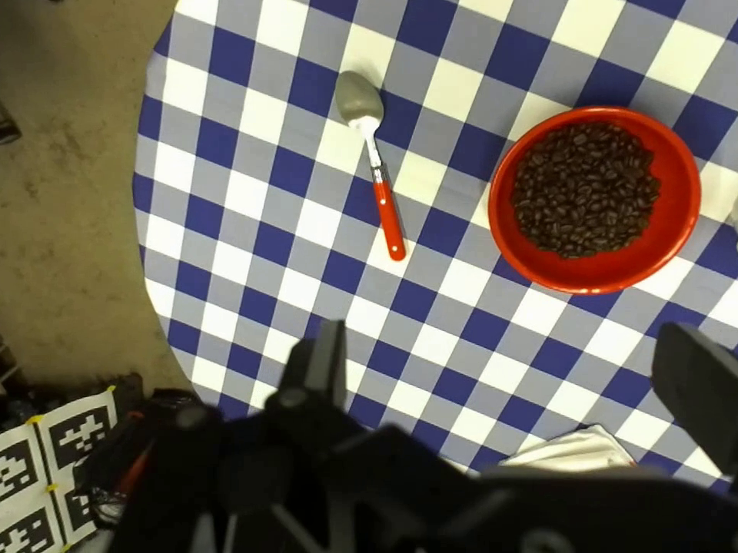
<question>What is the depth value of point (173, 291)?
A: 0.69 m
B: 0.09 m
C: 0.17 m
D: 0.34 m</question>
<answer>A: 0.69 m</answer>
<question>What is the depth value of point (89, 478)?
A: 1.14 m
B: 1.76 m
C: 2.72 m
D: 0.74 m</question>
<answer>B: 1.76 m</answer>
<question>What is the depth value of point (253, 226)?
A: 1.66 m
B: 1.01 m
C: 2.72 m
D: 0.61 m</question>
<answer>D: 0.61 m</answer>
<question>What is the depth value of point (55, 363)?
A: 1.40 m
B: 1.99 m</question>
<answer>B: 1.99 m</answer>
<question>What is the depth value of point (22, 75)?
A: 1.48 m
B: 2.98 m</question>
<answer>A: 1.48 m</answer>
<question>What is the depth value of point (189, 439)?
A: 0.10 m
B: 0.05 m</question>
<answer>A: 0.10 m</answer>
